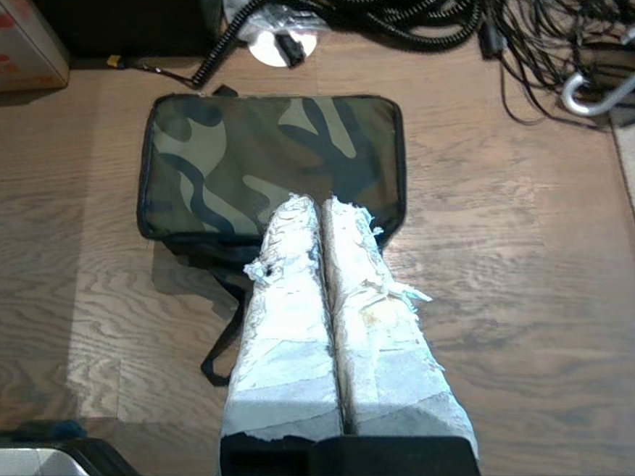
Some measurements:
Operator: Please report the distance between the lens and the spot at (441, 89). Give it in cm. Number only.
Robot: 78.5
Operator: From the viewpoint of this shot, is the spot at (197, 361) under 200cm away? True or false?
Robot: True
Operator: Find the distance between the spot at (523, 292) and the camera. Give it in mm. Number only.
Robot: 690
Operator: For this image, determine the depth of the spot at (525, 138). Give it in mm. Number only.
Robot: 760
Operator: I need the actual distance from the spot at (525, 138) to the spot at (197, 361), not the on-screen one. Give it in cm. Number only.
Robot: 60.7
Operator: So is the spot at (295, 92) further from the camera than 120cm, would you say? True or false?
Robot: False
